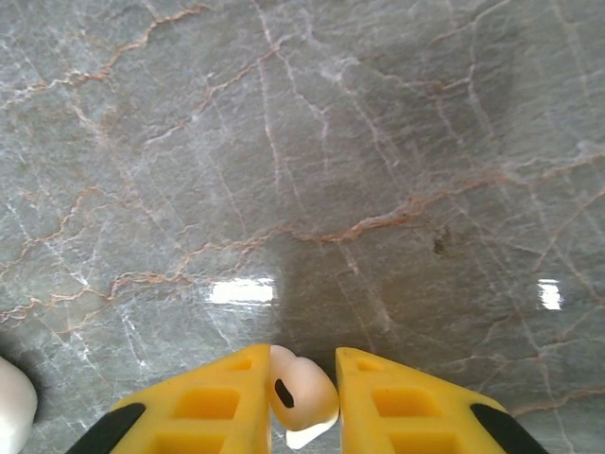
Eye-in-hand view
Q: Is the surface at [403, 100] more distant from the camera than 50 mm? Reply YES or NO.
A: YES.
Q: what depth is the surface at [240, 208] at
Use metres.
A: 0.088
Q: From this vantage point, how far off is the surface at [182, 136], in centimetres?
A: 8.6
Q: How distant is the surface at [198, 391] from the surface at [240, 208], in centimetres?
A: 4.0
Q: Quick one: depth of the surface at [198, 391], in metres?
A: 0.070
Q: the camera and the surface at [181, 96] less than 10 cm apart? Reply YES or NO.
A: YES.
